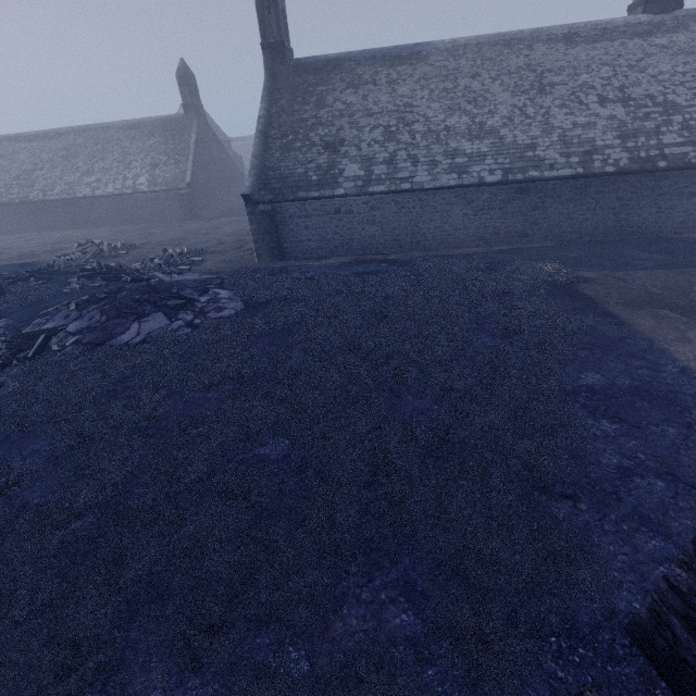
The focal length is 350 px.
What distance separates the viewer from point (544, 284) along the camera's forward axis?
1138 cm

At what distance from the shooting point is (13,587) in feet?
13.8

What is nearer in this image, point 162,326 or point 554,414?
point 554,414

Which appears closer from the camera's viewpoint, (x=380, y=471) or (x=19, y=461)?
(x=380, y=471)

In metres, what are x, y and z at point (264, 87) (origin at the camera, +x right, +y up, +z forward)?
(-4.40, 13.76, 18.39)

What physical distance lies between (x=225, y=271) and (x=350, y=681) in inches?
647

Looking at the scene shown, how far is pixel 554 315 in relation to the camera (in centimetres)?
912

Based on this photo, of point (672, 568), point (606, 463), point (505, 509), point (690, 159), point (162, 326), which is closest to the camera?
point (672, 568)

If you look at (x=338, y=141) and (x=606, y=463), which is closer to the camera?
(x=606, y=463)

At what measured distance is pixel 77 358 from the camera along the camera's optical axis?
9414mm

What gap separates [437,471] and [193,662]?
3.56m

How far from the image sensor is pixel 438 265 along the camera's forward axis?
13.1m

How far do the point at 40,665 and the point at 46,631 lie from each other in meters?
0.37

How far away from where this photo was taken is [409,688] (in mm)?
3158

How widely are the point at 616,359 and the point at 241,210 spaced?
3680 cm

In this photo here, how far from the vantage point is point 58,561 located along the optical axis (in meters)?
4.70

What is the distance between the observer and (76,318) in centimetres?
1238

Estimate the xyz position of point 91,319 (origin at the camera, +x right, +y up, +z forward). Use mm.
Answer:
(-8826, 993, 11992)

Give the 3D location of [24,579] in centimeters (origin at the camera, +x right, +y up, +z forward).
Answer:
(-402, -287, 432)

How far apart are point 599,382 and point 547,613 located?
17.0 feet

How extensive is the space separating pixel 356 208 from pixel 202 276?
7.75 metres

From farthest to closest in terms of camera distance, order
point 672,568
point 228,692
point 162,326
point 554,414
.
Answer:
point 162,326, point 554,414, point 228,692, point 672,568

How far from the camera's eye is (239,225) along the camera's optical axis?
2841cm
